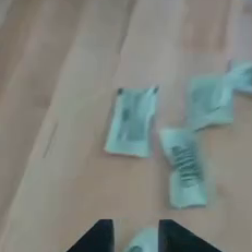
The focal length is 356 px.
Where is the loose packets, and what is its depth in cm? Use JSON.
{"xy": [185, 166], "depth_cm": 25.2}
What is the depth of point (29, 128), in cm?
28.5
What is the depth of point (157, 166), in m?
0.258
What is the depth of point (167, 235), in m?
0.095
